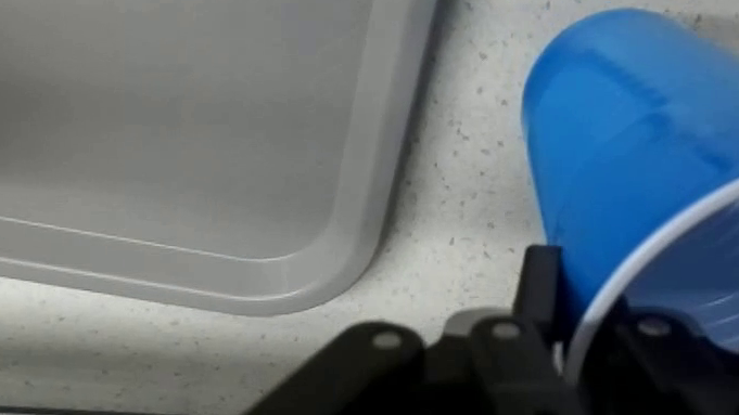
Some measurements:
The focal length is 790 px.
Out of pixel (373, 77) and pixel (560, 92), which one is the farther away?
Pixel (373, 77)

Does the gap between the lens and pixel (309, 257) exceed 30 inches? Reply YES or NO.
NO

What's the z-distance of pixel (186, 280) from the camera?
Approximately 13.8 inches

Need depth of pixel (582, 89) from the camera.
Approximately 7.7 inches

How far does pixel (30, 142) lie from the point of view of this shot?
Approximately 12.6 inches

